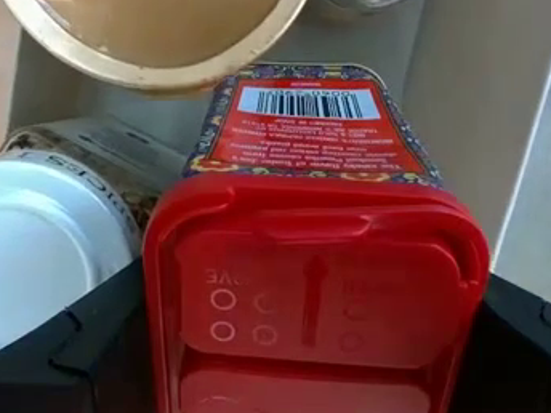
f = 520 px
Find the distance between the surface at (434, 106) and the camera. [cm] It's about 18.7 cm away.
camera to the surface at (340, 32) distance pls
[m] It's about 0.202 m away.
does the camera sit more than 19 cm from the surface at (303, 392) no
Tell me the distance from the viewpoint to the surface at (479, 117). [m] Looks like 0.158 m.
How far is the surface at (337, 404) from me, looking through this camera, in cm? Somewhere near 8.4 cm.
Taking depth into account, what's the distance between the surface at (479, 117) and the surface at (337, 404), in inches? Estimated: 4.2 in.
